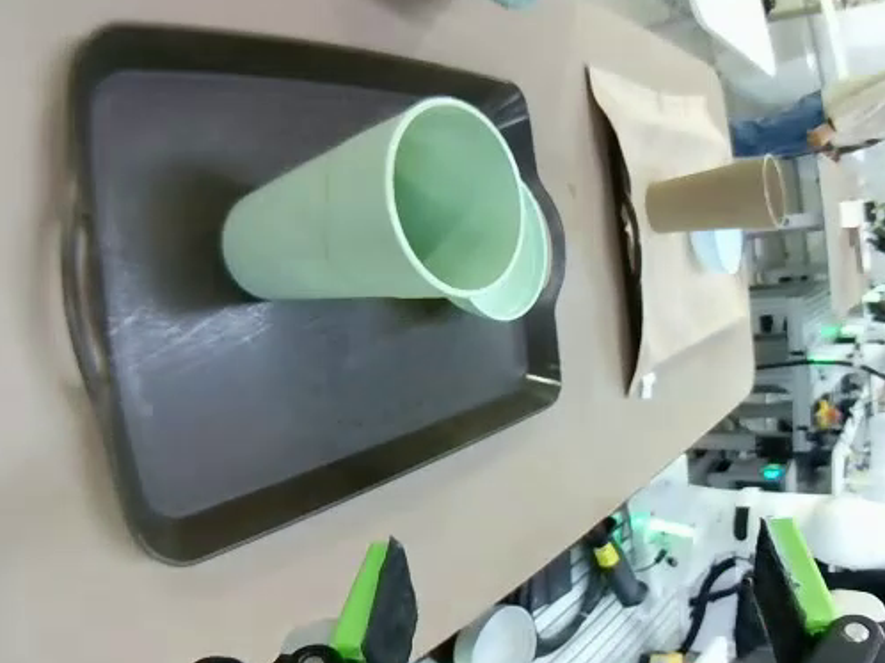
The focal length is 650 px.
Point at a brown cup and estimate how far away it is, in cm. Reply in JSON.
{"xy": [740, 192], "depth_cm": 69.9}
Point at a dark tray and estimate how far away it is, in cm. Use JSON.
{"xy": [249, 413], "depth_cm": 35.2}
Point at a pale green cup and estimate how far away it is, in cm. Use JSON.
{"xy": [443, 231], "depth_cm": 32.8}
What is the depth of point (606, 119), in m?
0.73
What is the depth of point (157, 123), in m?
0.30
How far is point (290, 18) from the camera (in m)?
0.38
